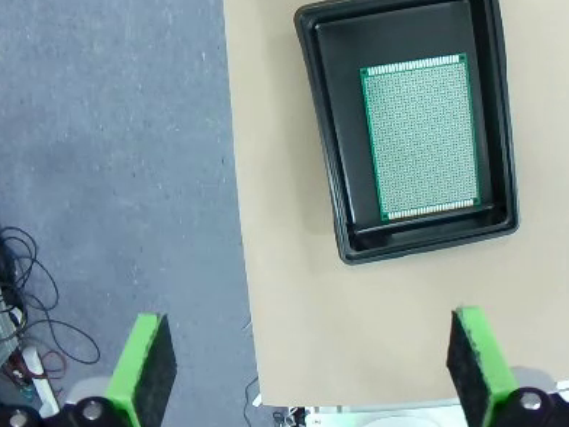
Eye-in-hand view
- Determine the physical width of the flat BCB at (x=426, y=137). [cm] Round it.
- Around 8cm, I'd say.
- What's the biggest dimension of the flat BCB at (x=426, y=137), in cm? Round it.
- It's 12cm long.
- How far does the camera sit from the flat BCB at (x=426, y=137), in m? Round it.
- It's 0.39m away.
